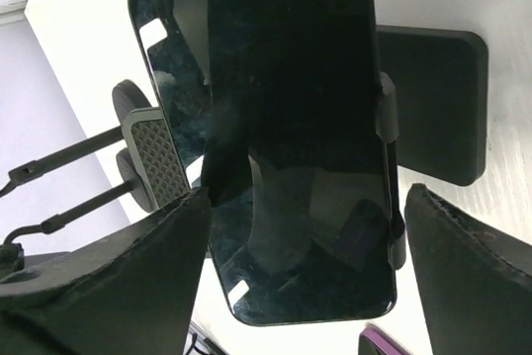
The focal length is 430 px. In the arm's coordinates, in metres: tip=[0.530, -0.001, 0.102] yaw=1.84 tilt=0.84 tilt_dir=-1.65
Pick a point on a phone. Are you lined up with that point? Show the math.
Phone: at (259, 49)
Spot straight below the gripper: (309, 193)
Offset right in the image ~ -0.013 m
Offset up in the image ~ 0.051 m
Image right, in the arm's axes = (cos(yaw), sin(yaw)) = (cos(1.84), sin(1.84)) = (-0.266, 0.964)
Image up, in the arm's axes = (-sin(yaw), cos(yaw)) = (-0.964, -0.266)
Move = offset right * image right + offset up * image up = -0.013 * (-0.266, 0.964) + 0.051 * (-0.964, -0.266) = (-0.046, -0.026) m
Goal = tip + move = (0.530, -0.001) + (-0.046, -0.026) = (0.484, -0.027) m
Length of the move = sqrt((-0.046)**2 + (-0.026)**2) = 0.053 m
Lined up (within 0.02 m)? 0.053 >= 0.02, so no
